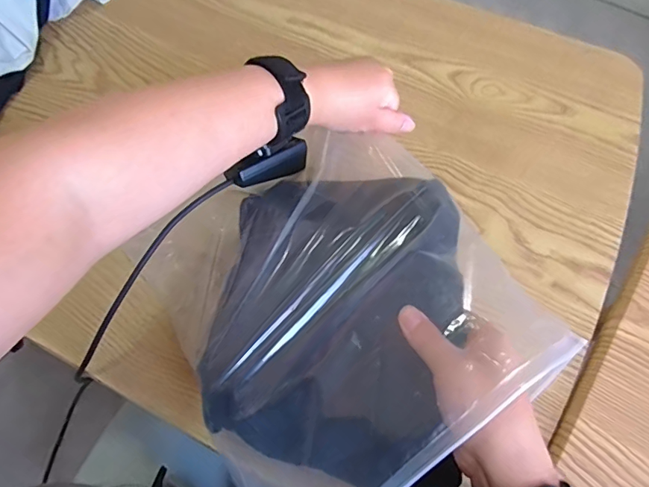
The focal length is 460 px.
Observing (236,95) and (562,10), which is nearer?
(236,95)

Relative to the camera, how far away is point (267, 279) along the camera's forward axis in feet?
1.092

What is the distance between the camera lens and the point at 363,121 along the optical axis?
0.402 m

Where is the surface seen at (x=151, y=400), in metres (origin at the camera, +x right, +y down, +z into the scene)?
(-0.145, 0.132, 0.382)

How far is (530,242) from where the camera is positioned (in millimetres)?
440

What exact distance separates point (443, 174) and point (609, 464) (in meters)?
0.290

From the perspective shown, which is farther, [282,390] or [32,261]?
[282,390]

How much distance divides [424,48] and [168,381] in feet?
1.532

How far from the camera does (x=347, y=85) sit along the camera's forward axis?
1.214ft

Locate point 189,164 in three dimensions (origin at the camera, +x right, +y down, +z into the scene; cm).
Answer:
(-8.1, -4.7, 27.8)

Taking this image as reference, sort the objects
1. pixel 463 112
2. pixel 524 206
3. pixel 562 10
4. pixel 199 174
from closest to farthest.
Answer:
1. pixel 199 174
2. pixel 524 206
3. pixel 463 112
4. pixel 562 10

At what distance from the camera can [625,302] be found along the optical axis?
406 millimetres

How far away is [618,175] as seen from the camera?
1.560 feet

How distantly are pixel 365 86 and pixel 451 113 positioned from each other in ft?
0.574

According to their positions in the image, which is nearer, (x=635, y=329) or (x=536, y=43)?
(x=635, y=329)

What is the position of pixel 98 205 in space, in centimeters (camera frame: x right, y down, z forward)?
(-11.8, -2.0, 24.1)

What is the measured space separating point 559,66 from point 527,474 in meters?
0.476

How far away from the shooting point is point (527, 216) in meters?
0.453

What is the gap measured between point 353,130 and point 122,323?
0.871 feet

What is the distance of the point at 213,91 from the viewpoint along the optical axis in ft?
0.953

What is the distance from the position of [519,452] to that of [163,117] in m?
0.271

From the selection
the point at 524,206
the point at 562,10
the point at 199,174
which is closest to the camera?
the point at 199,174

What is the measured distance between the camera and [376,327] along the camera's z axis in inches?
12.30
